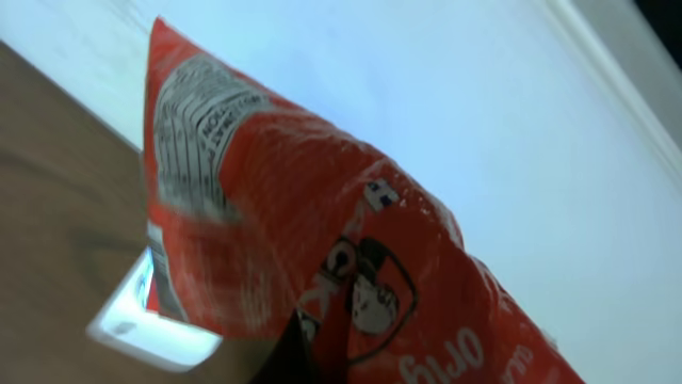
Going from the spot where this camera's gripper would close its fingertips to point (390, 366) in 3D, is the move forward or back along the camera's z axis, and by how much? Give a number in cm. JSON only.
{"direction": "back", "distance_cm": 3.7}

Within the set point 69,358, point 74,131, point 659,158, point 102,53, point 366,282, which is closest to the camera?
point 366,282

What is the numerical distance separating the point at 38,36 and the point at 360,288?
1.355 feet

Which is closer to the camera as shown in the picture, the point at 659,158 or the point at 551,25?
the point at 551,25

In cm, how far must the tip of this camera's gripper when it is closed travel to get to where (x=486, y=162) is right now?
19.6

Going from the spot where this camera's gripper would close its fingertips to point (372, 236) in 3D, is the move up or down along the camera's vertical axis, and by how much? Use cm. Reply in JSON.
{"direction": "up", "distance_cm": 2.5}

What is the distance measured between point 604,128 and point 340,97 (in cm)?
17.1

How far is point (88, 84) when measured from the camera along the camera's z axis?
1.106 ft

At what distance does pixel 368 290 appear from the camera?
2.69 inches

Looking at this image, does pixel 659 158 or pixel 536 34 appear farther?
pixel 659 158

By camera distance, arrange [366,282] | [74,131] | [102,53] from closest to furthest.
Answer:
[366,282] < [102,53] < [74,131]

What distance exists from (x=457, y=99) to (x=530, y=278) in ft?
0.59

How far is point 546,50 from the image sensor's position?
0.647ft

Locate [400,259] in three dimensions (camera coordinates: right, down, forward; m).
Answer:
(0.012, 0.014, 0.069)

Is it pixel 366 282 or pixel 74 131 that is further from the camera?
pixel 74 131

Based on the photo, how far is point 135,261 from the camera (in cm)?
32.4

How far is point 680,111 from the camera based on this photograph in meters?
0.20

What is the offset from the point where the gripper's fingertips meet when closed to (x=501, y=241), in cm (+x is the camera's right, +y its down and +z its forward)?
(13.6, 0.8, 19.1)

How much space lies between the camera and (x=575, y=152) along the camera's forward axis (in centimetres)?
22.6

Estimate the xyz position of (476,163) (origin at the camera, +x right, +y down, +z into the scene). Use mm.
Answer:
(101, -19, 251)

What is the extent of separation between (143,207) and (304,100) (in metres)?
0.21

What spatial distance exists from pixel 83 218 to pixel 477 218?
34.6 centimetres

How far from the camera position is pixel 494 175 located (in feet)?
0.83

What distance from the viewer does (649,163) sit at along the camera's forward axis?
8.60 inches

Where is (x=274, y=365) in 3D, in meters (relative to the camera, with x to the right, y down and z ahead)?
(-0.011, 0.030, 0.058)

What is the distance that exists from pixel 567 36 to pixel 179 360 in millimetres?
348

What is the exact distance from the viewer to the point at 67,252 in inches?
11.59
